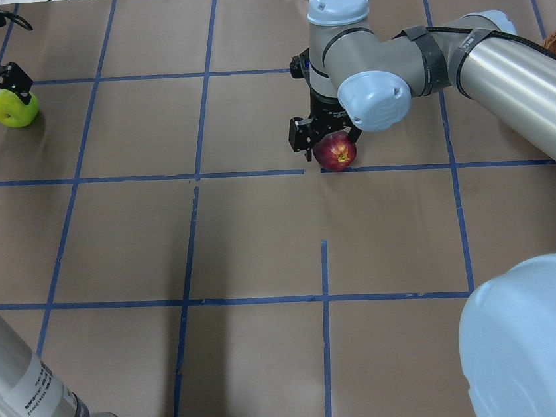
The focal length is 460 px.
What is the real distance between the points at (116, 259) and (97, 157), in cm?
22.1
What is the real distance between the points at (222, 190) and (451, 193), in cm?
42.7
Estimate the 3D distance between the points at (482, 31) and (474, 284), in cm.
44.1
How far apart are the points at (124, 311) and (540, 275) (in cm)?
73.5
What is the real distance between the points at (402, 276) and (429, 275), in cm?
4.6
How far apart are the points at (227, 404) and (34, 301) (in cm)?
38.8
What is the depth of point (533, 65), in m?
0.43
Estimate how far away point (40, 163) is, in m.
0.93
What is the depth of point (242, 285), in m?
0.80
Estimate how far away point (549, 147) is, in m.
0.40
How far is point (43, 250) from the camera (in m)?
0.85
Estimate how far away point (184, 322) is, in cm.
77.9
